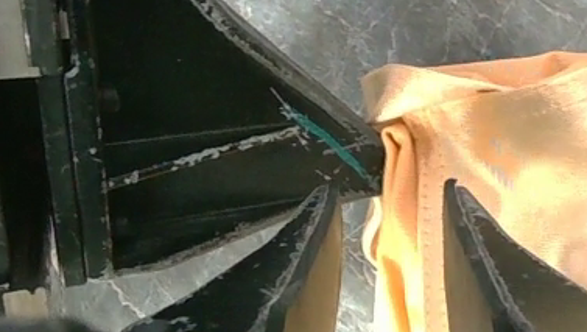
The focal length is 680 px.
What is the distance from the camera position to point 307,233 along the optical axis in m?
0.114

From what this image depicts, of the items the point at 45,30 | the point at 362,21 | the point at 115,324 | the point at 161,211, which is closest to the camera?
the point at 45,30

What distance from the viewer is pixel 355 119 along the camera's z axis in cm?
17.2

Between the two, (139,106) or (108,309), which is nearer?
(139,106)

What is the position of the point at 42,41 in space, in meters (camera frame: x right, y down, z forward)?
(-0.040, -0.020, 0.116)

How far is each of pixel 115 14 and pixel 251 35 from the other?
0.028m

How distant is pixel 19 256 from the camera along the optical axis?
13.3 cm

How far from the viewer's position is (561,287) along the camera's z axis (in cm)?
8.7

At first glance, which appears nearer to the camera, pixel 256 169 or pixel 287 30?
pixel 256 169

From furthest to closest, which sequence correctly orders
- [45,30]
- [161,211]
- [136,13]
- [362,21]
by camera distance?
[362,21] → [161,211] → [136,13] → [45,30]

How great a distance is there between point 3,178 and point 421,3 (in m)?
0.132

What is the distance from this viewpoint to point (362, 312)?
21.5cm

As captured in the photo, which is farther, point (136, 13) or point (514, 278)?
point (136, 13)

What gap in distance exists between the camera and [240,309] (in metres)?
0.085

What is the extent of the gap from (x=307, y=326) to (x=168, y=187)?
0.239 feet

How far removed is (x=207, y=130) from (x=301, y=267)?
6.5 centimetres

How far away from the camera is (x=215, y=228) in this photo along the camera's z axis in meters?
0.165

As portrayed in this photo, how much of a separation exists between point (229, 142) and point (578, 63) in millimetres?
95

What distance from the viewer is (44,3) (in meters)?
0.113

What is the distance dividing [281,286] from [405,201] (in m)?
0.100

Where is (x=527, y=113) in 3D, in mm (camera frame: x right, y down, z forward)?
(63, -14, 173)

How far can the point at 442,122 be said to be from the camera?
18.0 cm

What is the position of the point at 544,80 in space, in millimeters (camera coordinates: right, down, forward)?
(67, -23, 172)
